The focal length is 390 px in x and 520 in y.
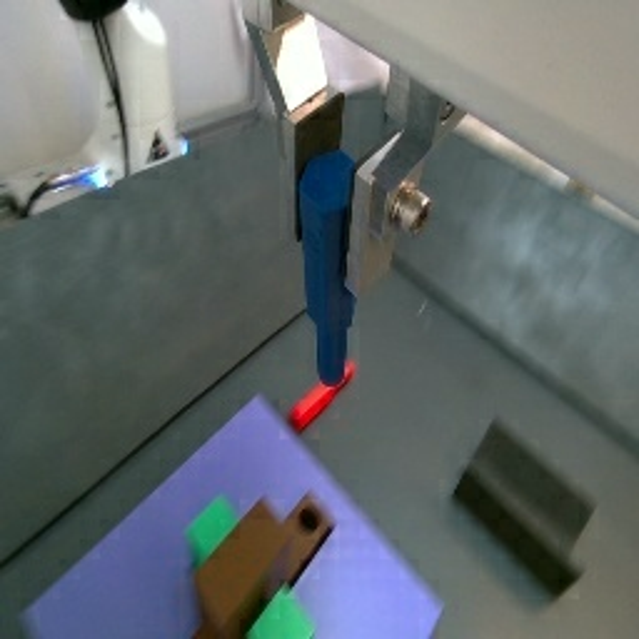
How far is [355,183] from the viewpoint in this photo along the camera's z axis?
114 millimetres

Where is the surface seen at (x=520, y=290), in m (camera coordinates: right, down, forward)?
(0.319, -0.036, 0.594)

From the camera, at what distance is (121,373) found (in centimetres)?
41.7

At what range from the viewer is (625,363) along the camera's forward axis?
1.732ft

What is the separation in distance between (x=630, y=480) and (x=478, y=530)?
0.744 feet

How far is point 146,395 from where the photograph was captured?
43.2 cm

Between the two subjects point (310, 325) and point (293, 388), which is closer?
point (293, 388)

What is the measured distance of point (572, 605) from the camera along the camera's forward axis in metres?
0.391

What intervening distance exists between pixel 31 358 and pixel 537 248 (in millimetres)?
660

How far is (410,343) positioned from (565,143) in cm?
53.1

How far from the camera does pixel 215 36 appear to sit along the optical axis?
97.9 centimetres

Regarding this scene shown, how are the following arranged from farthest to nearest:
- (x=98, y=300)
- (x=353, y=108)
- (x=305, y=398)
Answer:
(x=353, y=108)
(x=305, y=398)
(x=98, y=300)

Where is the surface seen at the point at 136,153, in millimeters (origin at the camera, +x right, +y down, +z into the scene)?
(-255, -183, 562)

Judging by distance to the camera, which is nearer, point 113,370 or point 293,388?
point 113,370

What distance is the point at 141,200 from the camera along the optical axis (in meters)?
0.437

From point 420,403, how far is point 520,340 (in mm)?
193

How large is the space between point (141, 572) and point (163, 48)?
0.496 metres

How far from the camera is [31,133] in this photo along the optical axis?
785 millimetres

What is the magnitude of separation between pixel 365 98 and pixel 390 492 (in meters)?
0.510

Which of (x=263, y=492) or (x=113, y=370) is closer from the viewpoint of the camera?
(x=263, y=492)

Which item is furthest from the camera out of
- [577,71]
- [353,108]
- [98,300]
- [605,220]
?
[353,108]

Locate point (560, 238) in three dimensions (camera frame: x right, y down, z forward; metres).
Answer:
(0.373, -0.095, 0.582)

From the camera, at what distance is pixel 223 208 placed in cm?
50.3
